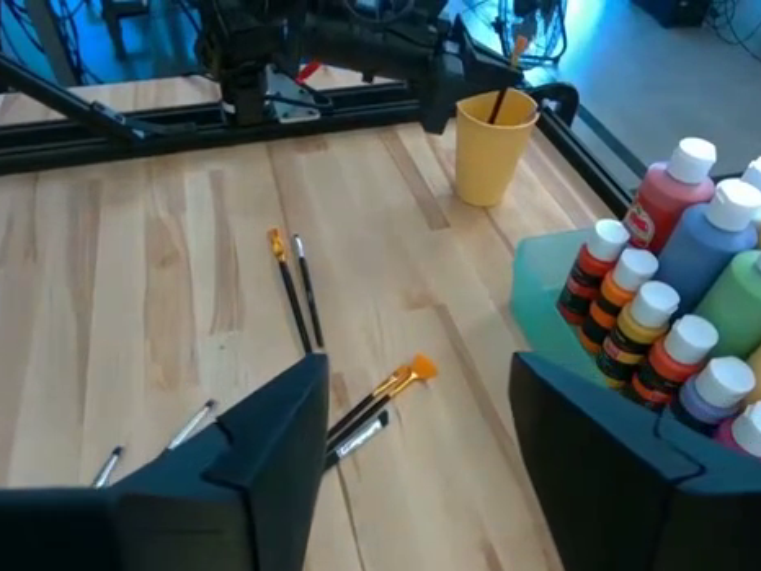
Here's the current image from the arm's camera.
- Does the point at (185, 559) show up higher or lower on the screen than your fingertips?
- Lower
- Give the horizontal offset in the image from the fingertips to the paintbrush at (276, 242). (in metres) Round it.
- Left: 0.11 metres
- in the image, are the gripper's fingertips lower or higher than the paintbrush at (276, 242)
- Lower
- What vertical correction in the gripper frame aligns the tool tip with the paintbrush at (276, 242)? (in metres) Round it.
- Down: 0.09 metres
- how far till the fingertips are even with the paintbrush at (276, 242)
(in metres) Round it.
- Approximately 0.41 metres
